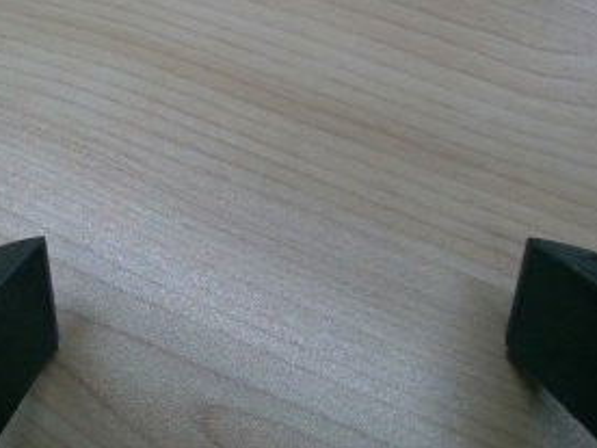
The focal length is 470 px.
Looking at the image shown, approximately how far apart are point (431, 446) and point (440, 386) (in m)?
0.011

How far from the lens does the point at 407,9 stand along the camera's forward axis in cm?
14.5

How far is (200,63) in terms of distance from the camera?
128 millimetres

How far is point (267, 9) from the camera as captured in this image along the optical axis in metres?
0.140

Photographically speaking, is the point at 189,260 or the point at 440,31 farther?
the point at 440,31

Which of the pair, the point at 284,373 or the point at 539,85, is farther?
the point at 539,85

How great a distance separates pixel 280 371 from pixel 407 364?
0.084ft

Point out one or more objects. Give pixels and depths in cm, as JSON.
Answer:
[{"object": "bare table", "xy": [269, 126], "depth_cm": 12.1}]

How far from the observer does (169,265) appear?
10.1 centimetres

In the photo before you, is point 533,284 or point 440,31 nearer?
point 533,284

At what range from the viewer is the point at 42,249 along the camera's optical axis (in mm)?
72

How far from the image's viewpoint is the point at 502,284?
108 mm

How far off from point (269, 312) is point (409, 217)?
1.58 inches

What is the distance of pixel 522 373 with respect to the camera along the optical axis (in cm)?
10.0

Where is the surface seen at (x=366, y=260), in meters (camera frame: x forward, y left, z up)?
(0.107, -0.015, -0.008)

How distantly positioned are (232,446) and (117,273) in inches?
1.68

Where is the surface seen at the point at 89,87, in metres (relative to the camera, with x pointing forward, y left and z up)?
(0.120, 0.056, 0.037)

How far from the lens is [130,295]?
97mm
